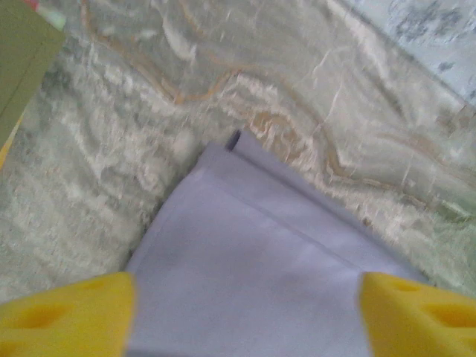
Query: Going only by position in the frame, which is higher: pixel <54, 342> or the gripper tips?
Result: the gripper tips
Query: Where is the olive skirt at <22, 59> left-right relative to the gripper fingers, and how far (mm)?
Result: left: 104 mm
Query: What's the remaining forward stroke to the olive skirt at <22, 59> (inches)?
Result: 2.9 in
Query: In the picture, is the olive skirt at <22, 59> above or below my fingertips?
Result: above
